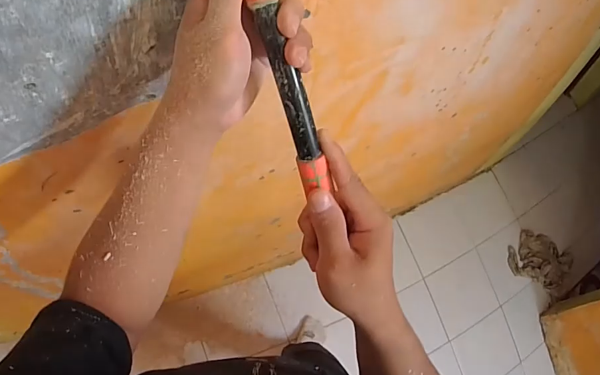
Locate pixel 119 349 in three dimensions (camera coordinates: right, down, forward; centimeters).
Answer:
(-15.2, 15.2, 32.4)

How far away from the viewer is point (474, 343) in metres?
1.56

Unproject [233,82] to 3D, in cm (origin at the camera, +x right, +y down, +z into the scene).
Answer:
(-4.3, -6.9, 26.0)

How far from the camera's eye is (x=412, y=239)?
1690mm

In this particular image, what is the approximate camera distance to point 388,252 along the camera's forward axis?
0.33m

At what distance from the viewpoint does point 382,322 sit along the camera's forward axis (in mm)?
328

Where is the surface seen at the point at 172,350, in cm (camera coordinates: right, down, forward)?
(-44.3, 62.4, 140.0)

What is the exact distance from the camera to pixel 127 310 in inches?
13.33

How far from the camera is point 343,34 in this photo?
1.401ft

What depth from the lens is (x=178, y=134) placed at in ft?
0.91

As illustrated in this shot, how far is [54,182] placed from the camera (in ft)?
1.43

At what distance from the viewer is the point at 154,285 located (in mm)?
345
